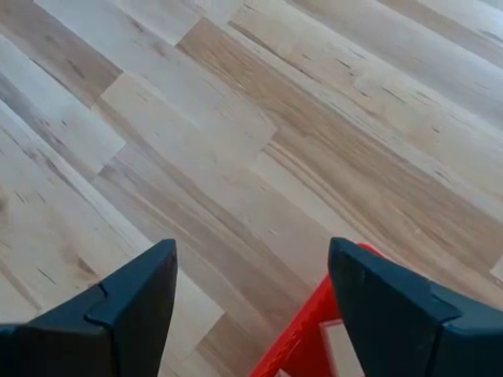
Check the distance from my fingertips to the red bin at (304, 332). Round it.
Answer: 11 cm.
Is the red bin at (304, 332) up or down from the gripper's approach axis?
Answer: Down.
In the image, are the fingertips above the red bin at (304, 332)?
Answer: Yes.
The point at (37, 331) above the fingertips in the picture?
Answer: No.
